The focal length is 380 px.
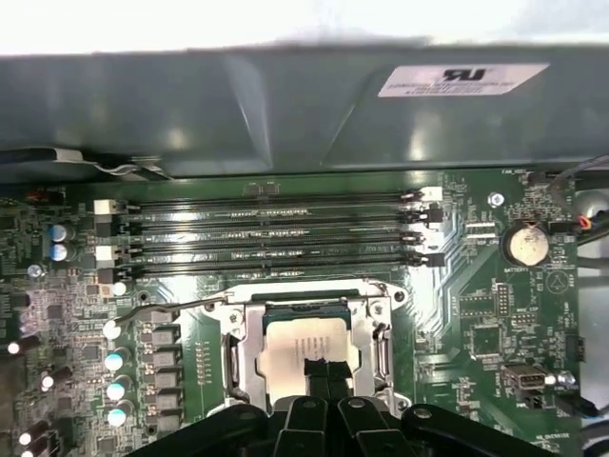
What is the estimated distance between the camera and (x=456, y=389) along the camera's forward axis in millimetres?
195

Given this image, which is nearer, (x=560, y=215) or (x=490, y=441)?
(x=490, y=441)

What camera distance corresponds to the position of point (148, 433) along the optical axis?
0.187 m

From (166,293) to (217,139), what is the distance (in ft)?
0.298

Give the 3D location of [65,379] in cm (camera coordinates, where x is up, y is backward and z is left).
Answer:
(-7.1, -18.1, 11.6)

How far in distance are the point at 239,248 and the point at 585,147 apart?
15.9cm

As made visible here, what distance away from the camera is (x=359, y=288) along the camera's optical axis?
0.189 m

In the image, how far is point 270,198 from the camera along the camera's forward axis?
188mm

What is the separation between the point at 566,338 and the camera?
19.7 cm

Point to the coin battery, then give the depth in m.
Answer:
(526, 245), 0.189 m

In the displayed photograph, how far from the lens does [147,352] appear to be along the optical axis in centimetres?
18.6

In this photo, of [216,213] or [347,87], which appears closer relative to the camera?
[347,87]

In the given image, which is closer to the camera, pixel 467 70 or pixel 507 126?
pixel 467 70

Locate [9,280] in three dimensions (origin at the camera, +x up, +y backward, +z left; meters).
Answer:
(-0.023, -0.183, 0.145)

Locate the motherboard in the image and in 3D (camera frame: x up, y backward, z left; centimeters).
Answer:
(475, 324), at (-4.7, -19.5, -8.9)

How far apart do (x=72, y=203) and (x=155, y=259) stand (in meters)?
0.050

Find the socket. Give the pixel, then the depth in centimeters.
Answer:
(246, 353), 18.3 centimeters

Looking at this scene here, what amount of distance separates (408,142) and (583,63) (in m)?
0.064

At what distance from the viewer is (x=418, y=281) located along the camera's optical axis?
19.3cm

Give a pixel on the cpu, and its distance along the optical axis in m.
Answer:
(304, 341), 0.182 m

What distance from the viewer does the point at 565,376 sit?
19.7 cm
